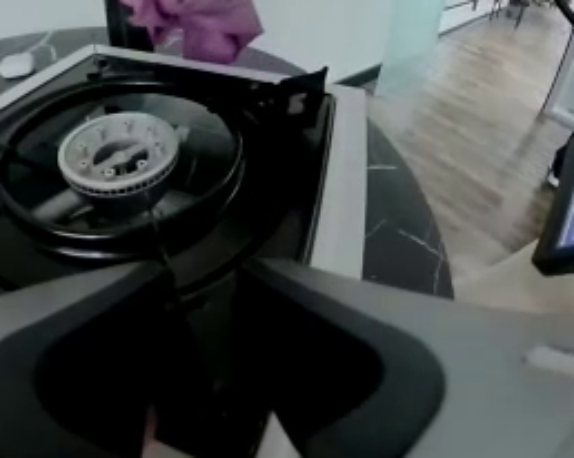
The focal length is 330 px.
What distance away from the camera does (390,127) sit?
175.2 cm

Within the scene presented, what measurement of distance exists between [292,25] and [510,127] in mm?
1513

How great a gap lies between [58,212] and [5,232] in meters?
0.028

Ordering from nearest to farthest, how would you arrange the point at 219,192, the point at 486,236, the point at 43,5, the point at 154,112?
1. the point at 219,192
2. the point at 154,112
3. the point at 43,5
4. the point at 486,236

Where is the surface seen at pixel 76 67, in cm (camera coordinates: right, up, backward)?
(-17.3, 12.4, -21.8)

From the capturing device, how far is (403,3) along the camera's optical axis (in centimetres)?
166.8

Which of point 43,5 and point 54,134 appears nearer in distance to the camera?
point 54,134

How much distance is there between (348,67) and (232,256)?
6.158ft

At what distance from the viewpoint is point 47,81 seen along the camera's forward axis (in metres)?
0.198

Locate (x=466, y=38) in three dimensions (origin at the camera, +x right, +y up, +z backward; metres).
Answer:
(1.868, 1.681, -2.883)

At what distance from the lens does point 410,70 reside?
217.6cm

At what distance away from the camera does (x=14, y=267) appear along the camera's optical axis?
111mm

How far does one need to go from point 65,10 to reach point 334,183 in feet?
2.958

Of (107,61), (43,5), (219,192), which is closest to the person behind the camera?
(219,192)

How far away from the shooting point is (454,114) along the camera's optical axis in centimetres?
191.7

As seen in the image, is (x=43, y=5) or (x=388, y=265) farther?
(x=43, y=5)

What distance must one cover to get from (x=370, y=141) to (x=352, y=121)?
13.2 cm

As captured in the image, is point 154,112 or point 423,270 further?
point 423,270

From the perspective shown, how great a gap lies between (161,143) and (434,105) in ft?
7.001

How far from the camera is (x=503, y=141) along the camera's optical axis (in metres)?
1.802

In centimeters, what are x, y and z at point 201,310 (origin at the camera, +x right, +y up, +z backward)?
(-3.1, -3.2, -13.1)

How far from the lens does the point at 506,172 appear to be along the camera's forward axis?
163.3 centimetres

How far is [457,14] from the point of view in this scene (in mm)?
3093
